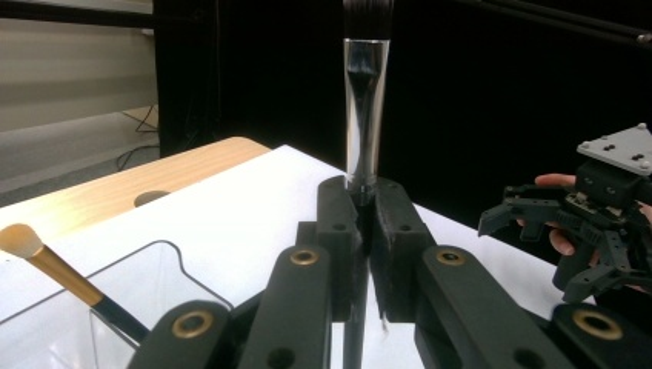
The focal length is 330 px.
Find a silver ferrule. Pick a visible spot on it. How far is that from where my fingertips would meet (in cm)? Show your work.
Where the fingertips would meet: at (355, 206), depth ≈ 11.4 cm
Silver ferrule: at (365, 51), depth ≈ 7.3 cm
Forward = object depth - fingertip depth = 7.3 - 11.4 = -4.1 cm
Right of the fingertips ≈ -0.1 cm
Down from the fingertips ≈ -3.7 cm
Total distance = √(forward² + right² + down²) = √((-4.1)² + (-0.1)² + (-3.7)²) = 5.5 cm
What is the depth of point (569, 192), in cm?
32.6
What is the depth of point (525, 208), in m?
0.324
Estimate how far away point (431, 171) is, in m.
1.121
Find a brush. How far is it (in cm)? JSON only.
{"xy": [20, 243], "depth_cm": 13.0}
